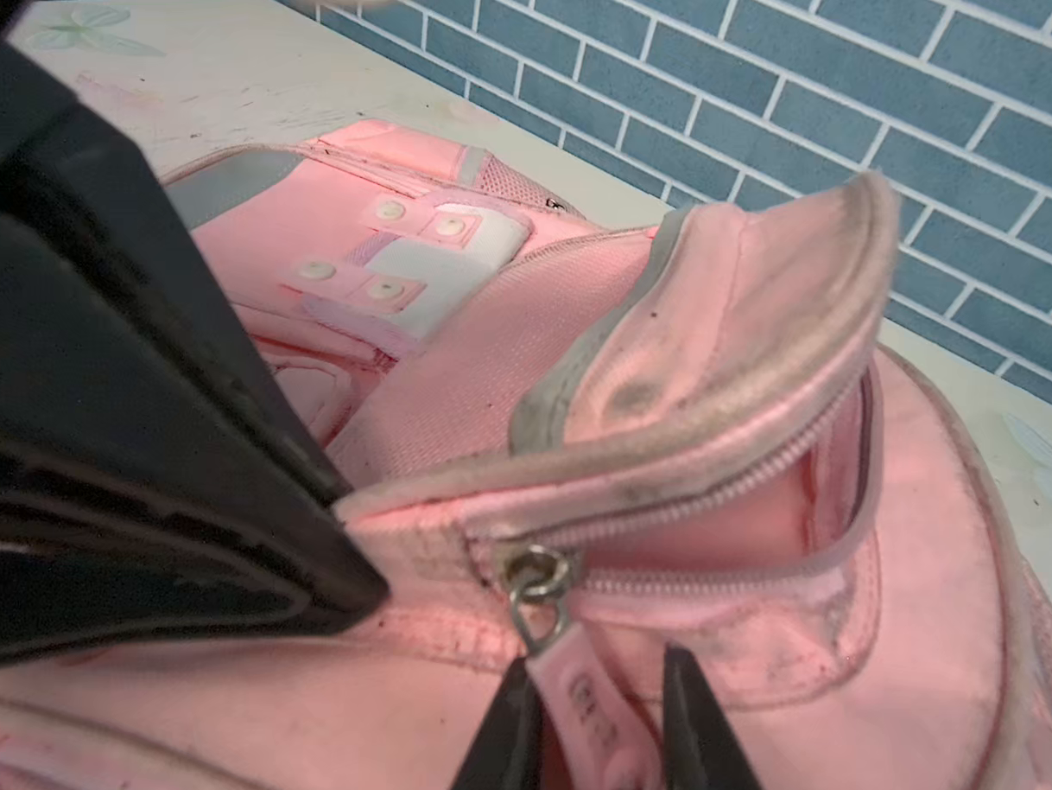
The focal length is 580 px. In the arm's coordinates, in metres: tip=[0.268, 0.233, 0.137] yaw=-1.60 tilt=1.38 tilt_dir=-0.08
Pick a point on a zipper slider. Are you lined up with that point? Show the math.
Zipper slider: pixel (605, 739)
Spot straight below the gripper: below the image
Gap right in the image ≈ -0.001 m
Gap up in the image ≈ -0.013 m, after correcting for the viewing angle (in raw pixels, the point is above the landing spot)
Image right, in the arm's axes = (cos(yaw), sin(yaw)) = (cos(-1.60), sin(-1.60)) = (-0.029, -1.000)
Image up, in the arm's axes = (-sin(yaw), cos(yaw)) = (1.000, -0.029)
Move = gap right * image right + gap up * image up = -0.001 * (-0.029, -1.000) + (-0.013) * (1.000, -0.029) = (-0.013, 0.001) m
Goal = tip + move = (0.268, 0.233) + (-0.013, 0.001) = (0.255, 0.234) m
Length of the move = sqrt((-0.013)^2 + 0.001^2) = 0.013 m
Lined up (within 0.02 m)? 0.013 < 0.02, so yes
